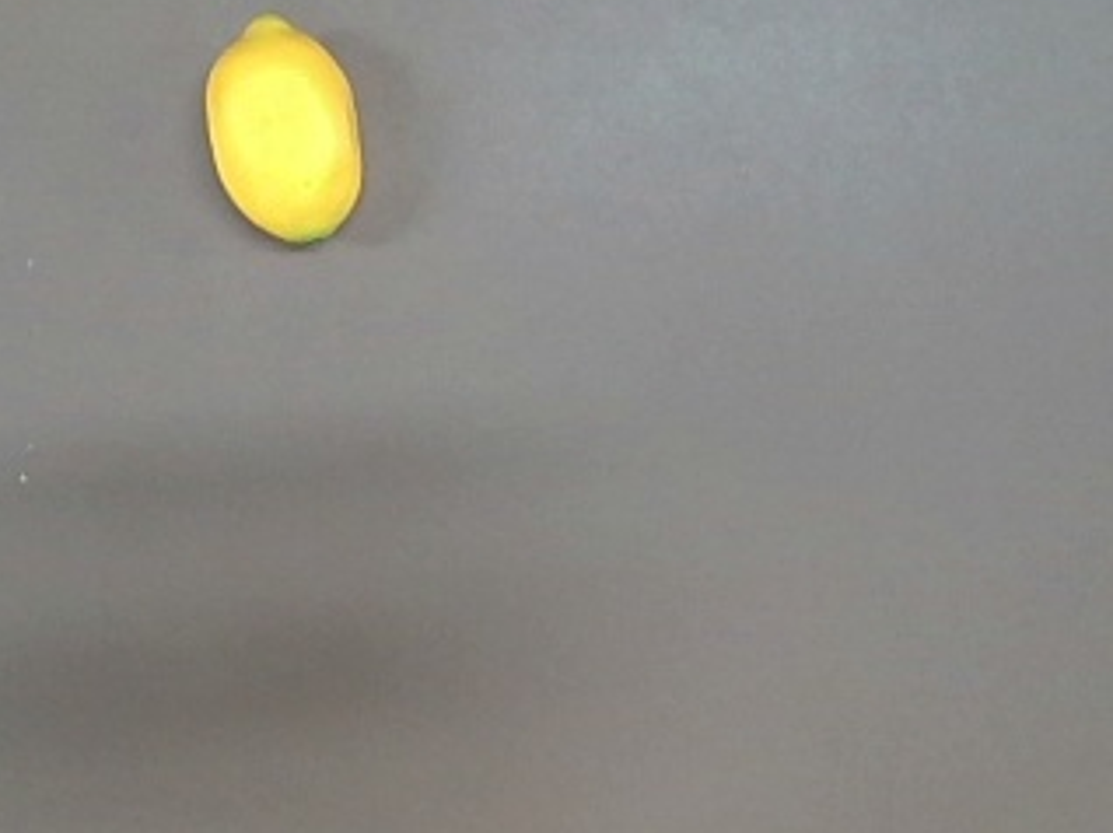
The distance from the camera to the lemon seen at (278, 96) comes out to 0.532 m.
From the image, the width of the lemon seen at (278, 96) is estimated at 0.057 m.
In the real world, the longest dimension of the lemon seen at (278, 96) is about 0.092 m.
